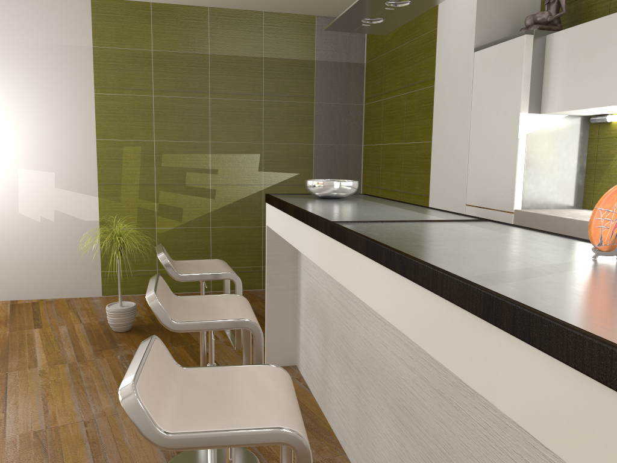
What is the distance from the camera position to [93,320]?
4.42 metres

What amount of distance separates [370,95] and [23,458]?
13.9 feet

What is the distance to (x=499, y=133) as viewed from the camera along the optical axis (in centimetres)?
322

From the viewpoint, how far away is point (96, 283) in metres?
5.14

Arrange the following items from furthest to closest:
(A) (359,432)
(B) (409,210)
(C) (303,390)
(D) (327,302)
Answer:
(C) (303,390), (D) (327,302), (B) (409,210), (A) (359,432)

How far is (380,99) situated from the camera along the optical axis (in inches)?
200

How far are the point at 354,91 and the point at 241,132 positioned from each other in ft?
4.07

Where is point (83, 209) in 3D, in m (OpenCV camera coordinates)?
(-2.11, -0.21, 5.02)

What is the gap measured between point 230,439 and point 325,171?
4.44m

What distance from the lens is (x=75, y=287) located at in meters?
5.09

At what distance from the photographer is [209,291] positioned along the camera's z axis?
17.7 feet

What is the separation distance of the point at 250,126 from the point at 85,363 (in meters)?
2.75

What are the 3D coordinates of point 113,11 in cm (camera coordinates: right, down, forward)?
(-177, -199, 485)

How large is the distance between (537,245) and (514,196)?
5.52ft

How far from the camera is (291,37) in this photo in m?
5.25

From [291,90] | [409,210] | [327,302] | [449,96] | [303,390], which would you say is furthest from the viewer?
[291,90]

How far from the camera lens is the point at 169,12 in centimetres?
496

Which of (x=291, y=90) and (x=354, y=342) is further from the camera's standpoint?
(x=291, y=90)

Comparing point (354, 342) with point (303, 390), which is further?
point (303, 390)

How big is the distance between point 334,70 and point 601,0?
2.76 metres

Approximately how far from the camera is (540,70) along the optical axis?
3.01 m

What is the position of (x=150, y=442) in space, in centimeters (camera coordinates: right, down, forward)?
(-35, 47, 120)
